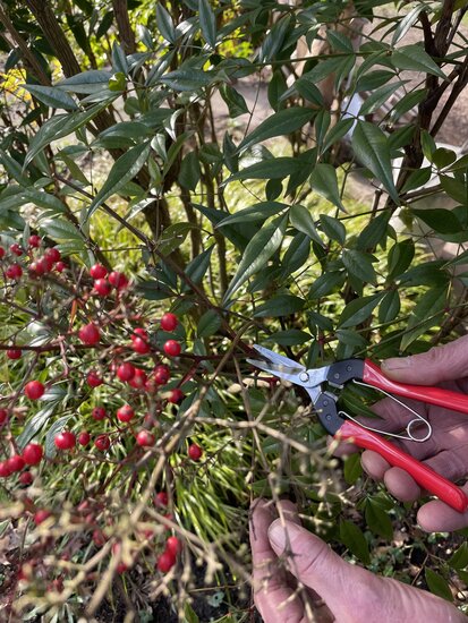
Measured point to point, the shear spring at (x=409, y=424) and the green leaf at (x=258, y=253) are 17cm apart.
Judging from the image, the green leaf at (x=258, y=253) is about 6cm long.
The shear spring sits 58cm from the camera.
